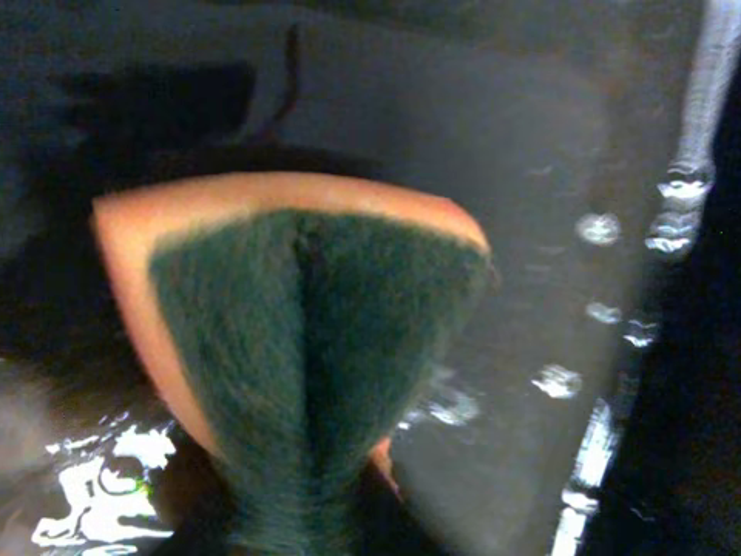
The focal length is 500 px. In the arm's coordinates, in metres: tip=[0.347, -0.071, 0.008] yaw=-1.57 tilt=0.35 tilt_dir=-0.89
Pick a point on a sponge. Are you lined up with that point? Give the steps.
Sponge: at (298, 278)
Spot straight below the gripper: (295, 456)
Error right in the picture: about 0.002 m
Error up in the picture: about 0.033 m
Picture right, in the arm's axes = (cos(yaw), sin(yaw)) = (cos(-1.57), sin(-1.57)) = (0.001, -1.000)
Picture up, in the arm's axes = (-sin(yaw), cos(yaw)) = (1.000, 0.001)
Move = error right * picture right + error up * picture up = 0.002 * (0.001, -1.000) + 0.033 * (1.000, 0.001) = (0.033, -0.002) m
Target = tip + move = (0.347, -0.071) + (0.033, -0.002) = (0.380, -0.073) m
Length of the move = sqrt(0.033^2 + (-0.002)^2) = 0.033 m
Lined up (within 0.02 m)? 0.033 >= 0.02, so no
